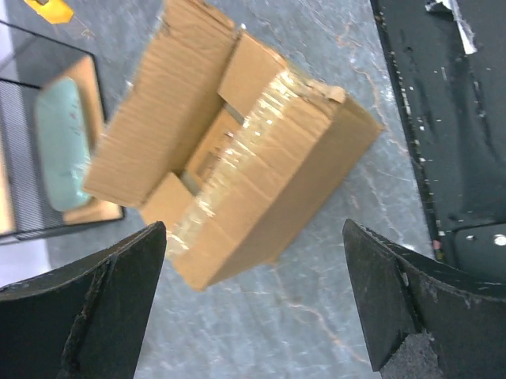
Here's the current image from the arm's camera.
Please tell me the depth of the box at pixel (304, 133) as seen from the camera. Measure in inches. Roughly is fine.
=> Relative to the camera, the box at pixel (304, 133) sits at a depth of 9 inches.
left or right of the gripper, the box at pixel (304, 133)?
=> To bring the tool in line with the box at pixel (304, 133), nudge it right.
